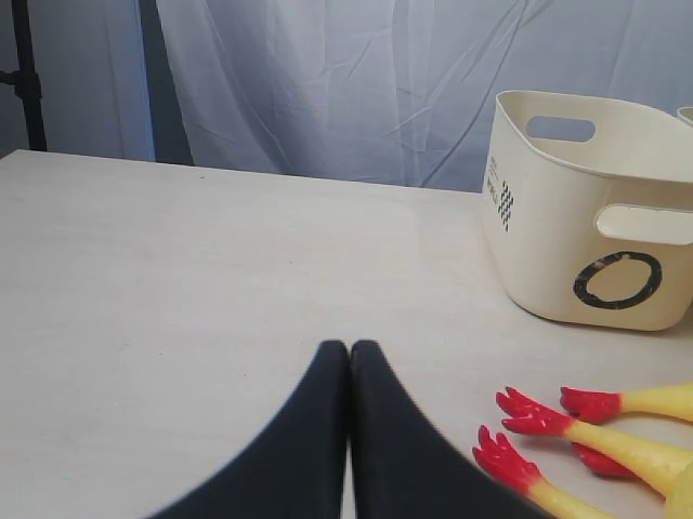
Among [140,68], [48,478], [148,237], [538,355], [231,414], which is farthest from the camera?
[140,68]

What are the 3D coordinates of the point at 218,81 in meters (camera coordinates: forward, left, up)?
(0.897, 0.213, 0.257)

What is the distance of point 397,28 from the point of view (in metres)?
0.74

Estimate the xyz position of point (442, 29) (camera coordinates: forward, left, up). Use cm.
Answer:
(73.5, -13.3, 28.2)

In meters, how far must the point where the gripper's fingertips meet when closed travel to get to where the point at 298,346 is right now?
0.30

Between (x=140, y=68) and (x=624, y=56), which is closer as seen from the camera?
(x=624, y=56)

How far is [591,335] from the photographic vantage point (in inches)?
17.92

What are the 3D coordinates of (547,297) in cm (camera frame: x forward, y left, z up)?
(44.7, -16.8, -5.3)

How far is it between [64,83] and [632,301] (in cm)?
101.6

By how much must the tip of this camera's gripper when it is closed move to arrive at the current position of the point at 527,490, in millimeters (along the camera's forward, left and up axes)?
(180, -100, -110)

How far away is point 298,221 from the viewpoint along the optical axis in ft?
1.93

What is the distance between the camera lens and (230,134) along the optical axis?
94.7 cm

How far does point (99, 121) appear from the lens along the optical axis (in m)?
1.05

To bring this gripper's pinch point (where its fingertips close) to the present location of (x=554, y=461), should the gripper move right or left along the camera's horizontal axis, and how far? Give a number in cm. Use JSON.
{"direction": "right", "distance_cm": 13.0}

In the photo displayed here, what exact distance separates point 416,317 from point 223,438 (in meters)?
0.19

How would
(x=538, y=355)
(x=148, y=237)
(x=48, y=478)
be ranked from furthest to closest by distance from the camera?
(x=148, y=237) > (x=538, y=355) > (x=48, y=478)

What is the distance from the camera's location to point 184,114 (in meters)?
0.95

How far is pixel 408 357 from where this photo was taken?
16.15 inches

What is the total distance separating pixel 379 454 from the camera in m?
0.07

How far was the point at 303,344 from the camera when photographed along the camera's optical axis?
41.2 centimetres

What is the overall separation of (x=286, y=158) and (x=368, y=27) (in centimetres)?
27.1

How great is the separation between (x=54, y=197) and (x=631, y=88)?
2.483 ft

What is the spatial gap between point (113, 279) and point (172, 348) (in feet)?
0.37

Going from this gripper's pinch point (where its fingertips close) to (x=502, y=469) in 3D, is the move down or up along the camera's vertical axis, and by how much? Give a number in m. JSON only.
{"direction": "down", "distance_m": 0.105}

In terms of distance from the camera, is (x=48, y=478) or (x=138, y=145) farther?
(x=138, y=145)

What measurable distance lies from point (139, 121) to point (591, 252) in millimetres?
874

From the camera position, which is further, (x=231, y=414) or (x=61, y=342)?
(x=61, y=342)
